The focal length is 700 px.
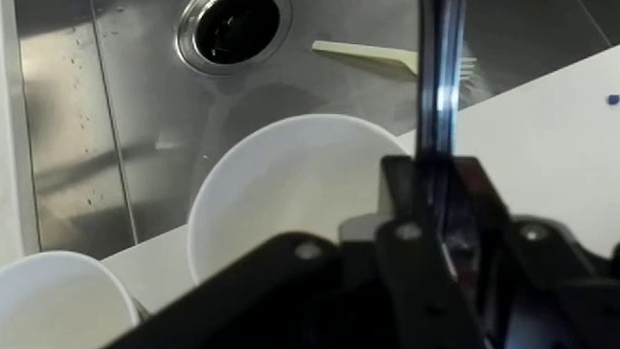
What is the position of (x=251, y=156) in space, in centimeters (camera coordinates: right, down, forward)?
(-2.2, -0.7, 26.7)

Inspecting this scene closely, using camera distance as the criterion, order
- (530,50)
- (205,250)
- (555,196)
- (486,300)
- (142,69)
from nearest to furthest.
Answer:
(486,300)
(205,250)
(555,196)
(530,50)
(142,69)

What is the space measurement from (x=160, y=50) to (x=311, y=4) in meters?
0.154

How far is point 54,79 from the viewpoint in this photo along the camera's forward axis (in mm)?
668

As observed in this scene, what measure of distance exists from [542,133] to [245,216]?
6.58 inches

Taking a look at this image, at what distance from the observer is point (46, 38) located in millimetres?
671

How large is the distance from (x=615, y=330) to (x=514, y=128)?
280mm

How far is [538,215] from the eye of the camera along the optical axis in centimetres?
34.3

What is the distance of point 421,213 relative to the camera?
0.138 m

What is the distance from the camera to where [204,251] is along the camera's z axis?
0.846 ft

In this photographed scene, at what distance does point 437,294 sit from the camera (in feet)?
0.335

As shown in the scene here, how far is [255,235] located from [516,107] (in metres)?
0.162

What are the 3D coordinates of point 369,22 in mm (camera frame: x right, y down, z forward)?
(53, -136, 623)

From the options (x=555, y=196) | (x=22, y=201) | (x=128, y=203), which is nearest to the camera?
(x=555, y=196)

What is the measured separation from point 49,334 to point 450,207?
0.207 m

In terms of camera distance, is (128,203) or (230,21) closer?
(128,203)

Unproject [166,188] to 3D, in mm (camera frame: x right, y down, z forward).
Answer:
(-124, 12, 606)

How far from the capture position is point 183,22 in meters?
0.684

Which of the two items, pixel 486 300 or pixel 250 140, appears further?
pixel 250 140

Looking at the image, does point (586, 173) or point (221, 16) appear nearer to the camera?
point (586, 173)

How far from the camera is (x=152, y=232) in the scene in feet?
1.932

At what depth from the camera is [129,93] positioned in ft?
2.166
